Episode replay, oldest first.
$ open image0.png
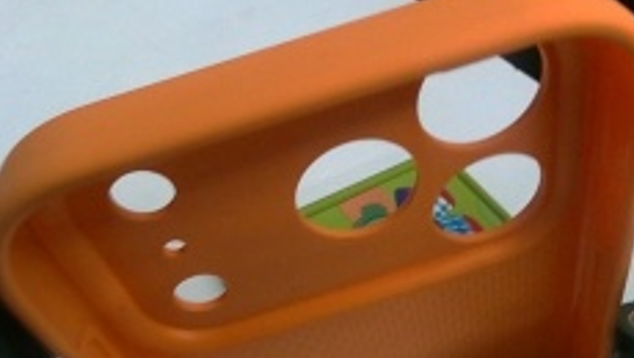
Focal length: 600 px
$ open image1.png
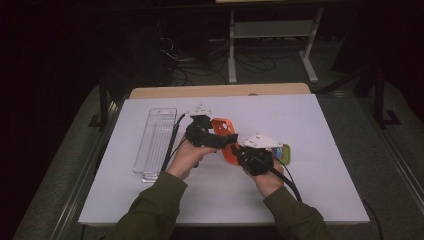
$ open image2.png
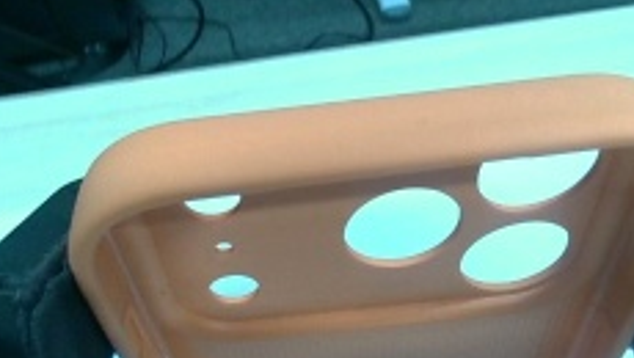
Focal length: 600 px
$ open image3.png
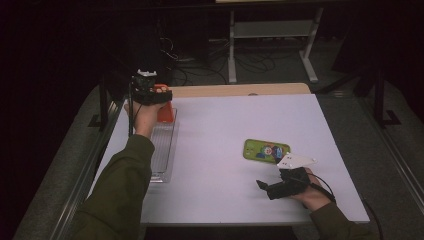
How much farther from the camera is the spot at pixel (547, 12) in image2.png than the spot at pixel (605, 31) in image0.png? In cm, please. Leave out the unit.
127.5
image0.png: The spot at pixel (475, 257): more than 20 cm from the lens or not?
No.
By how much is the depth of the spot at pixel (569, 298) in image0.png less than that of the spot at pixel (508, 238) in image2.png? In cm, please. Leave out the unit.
15.9
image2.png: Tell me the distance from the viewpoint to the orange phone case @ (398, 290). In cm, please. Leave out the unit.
8.3
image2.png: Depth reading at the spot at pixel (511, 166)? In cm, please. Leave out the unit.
28.6
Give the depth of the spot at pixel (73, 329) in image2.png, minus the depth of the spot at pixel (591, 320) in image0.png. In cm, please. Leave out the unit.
-3.1
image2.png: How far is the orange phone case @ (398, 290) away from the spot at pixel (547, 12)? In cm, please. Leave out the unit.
140.7
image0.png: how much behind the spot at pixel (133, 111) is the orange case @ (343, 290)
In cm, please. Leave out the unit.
2.6
